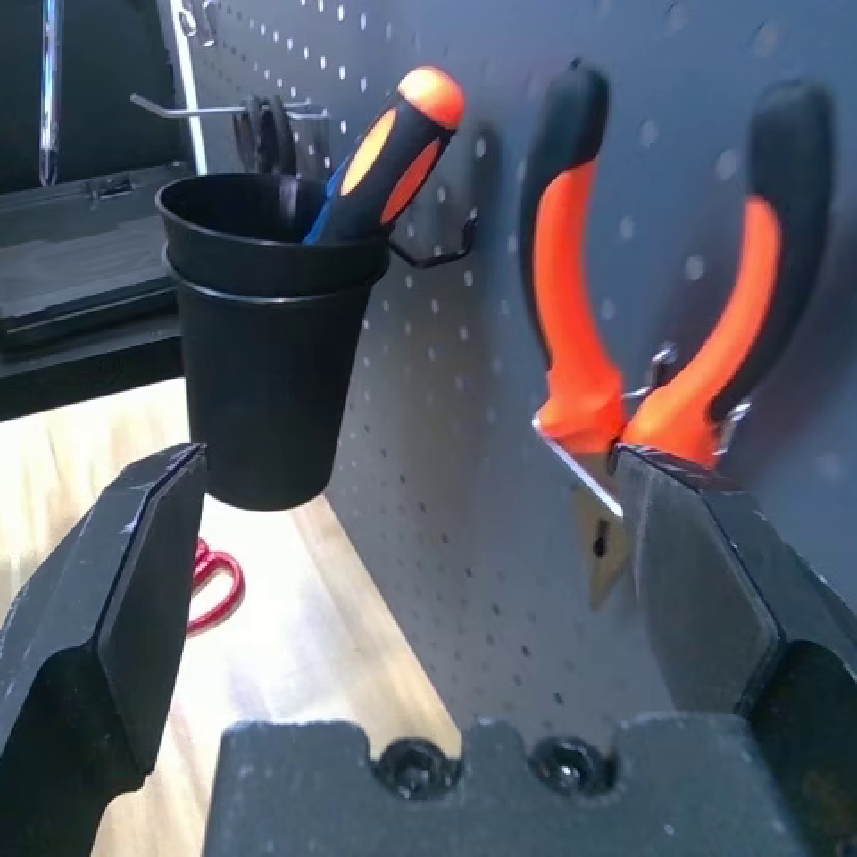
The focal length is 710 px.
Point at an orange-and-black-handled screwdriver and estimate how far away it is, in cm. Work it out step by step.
Position in the image: (386, 170)
Edge pixels: (357, 144), (418, 188)
Size in pixels = sqrt((418 - 357)^2 + (188 - 144)^2) = 75 px
Physical size: about 2.4 cm
Depth = focal length * physical size / size in pixels = 710 * 2.4 / 75 = 22.7 cm
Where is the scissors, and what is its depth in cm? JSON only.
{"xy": [211, 563], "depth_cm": 52.5}
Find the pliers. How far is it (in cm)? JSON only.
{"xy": [679, 420], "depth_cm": 15.6}
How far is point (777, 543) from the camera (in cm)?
8.9
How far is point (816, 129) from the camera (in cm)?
11.2
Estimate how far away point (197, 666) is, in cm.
46.5
